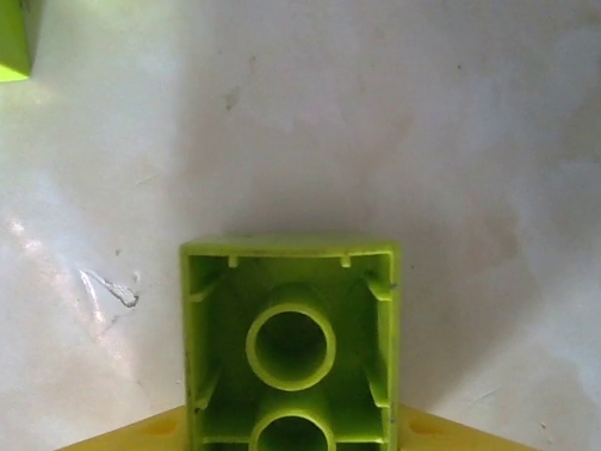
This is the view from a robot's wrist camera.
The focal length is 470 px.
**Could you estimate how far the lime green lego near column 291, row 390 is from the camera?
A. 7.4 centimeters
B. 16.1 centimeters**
A

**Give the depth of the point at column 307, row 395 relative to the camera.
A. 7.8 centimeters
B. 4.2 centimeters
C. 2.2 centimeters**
A

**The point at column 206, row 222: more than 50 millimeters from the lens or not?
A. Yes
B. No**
A

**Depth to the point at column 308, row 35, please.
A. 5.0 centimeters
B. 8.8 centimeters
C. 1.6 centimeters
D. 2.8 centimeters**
B

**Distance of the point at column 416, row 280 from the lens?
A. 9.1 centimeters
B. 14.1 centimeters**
A

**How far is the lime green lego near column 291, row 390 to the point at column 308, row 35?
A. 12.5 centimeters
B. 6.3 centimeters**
B

